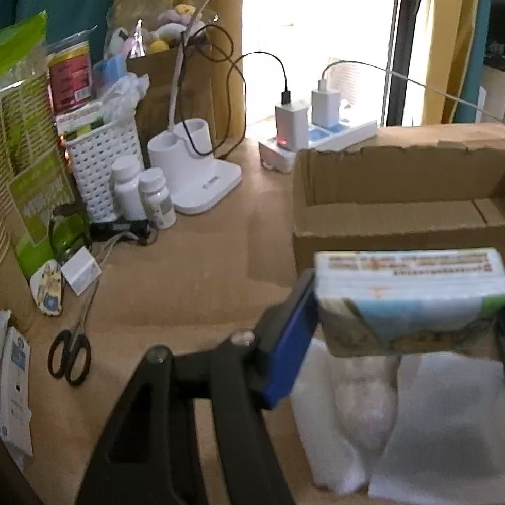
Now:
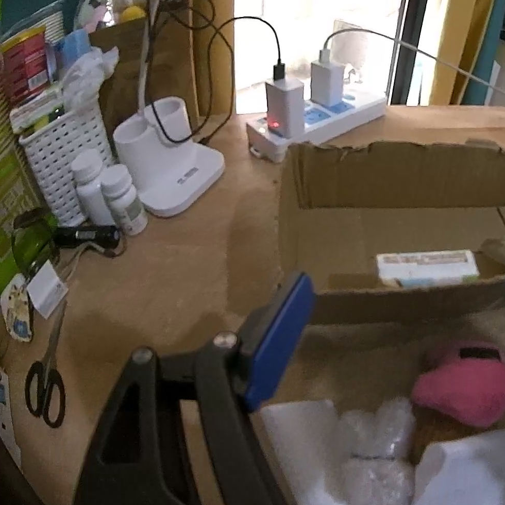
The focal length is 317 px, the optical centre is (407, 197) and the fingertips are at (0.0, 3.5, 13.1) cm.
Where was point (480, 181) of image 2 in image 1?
[453, 178]
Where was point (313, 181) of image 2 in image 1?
[317, 180]
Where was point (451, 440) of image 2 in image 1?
[431, 352]
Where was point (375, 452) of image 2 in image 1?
[364, 375]
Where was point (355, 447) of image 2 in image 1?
[345, 372]
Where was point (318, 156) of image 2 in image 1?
[320, 158]
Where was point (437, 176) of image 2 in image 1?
[418, 174]
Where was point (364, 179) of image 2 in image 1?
[358, 177]
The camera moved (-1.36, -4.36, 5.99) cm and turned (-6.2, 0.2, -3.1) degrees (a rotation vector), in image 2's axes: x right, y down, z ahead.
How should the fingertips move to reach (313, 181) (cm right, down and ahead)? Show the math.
Same point in image 1: (317, 180)
Lens distortion: small
Corrected for the turn = (317, 180) rotated by (6.2, -0.2, 3.1) degrees = (317, 140)
Shift in y = 140 - 181 = -41 px
Pixels from centre = 140 - 197 = -57 px
Depth = (focal length * move down - pixels from centre * move ahead) / shift = (317 * (-4.36) - (-57) * 5.99) / (-41) = (-1382.12 - (-341.43)) / (-41) = -1040.69 / (-41) = 25.4 cm
Right of the camera ~ -7.8 cm
Down from the camera ~ -1.3 cm
Offset = (right, down, depth) - fingertips = (-7.8, -1.3, 25.4) - (0.0, 3.5, 13.1) = (-7.8, -4.8, 12.3) cm
Between the fingers? no
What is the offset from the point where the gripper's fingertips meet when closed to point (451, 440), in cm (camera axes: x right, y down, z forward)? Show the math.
Same point in image 1: (431, 352)
Lens distortion: too large to triangulate
Depth ~ 12.6 cm
Right of the camera ~ 2.3 cm
Down from the camera ~ 12.5 cm
Offset = (right, down, depth) - fingertips = (2.3, 12.5, 12.6) - (0.0, 3.5, 13.1) = (2.3, 9.0, -0.5) cm
Between the fingers? no
